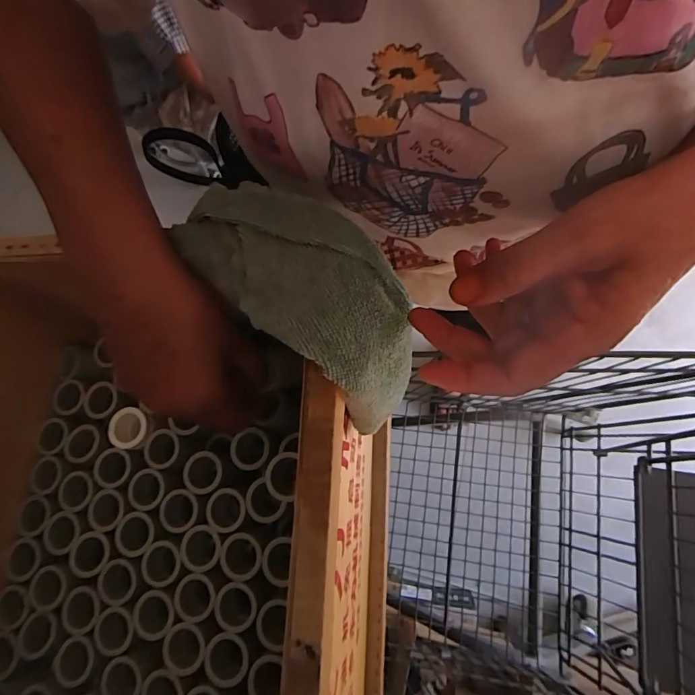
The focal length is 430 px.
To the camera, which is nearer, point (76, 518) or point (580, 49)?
point (580, 49)

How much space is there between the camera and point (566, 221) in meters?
0.171

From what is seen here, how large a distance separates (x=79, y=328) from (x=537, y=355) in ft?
1.220

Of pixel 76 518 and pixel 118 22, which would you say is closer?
pixel 118 22

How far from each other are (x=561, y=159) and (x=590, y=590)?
716 mm

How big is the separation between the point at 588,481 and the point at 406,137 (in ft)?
2.293

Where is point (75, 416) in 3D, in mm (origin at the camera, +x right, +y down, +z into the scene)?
(-234, 59, 369)

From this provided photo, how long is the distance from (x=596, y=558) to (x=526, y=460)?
180 mm

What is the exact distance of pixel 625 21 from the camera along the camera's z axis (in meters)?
0.132

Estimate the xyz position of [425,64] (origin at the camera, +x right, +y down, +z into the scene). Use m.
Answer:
(0.030, -0.109, 0.167)

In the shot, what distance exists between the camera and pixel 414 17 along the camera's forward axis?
0.493 feet

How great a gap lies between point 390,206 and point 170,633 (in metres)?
0.328

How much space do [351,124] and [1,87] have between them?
0.188 metres

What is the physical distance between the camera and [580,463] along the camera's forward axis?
0.727 meters

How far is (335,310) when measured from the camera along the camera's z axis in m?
0.214

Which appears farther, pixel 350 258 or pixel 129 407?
pixel 129 407

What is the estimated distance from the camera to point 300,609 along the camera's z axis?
18.9cm

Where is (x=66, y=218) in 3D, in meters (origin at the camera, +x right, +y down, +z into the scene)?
(-0.152, -0.070, 0.232)

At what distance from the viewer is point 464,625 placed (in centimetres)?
70.6

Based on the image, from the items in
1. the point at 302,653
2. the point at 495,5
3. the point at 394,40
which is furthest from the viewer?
the point at 302,653

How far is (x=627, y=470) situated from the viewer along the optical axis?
64.4 cm

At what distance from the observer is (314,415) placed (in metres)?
0.212

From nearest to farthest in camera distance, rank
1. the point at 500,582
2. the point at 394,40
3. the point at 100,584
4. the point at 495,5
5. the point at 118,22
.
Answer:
the point at 495,5
the point at 394,40
the point at 118,22
the point at 100,584
the point at 500,582
